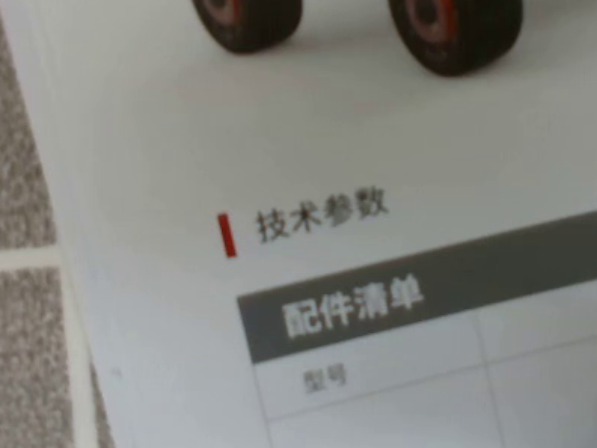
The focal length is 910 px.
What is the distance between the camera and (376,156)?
11.9 centimetres

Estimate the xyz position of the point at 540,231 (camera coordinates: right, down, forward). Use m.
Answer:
(0.032, 0.001, 0.117)

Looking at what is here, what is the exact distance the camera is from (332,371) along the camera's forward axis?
12.0cm

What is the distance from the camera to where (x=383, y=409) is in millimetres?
119

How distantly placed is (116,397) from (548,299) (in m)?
0.057

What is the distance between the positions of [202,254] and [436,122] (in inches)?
1.38

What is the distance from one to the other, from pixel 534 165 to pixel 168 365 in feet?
0.179

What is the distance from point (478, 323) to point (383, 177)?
23 mm

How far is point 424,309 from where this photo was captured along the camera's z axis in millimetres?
118

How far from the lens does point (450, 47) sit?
11.7 cm

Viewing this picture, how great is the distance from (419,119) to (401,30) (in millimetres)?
12

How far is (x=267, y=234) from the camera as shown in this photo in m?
0.120

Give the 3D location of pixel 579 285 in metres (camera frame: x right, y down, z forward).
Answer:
(0.036, 0.008, 0.116)

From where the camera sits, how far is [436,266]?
118 mm

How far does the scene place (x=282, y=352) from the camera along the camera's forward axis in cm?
12.0

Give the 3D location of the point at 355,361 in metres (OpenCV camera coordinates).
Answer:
(0.007, 0.018, 0.120)

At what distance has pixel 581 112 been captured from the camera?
0.118 meters
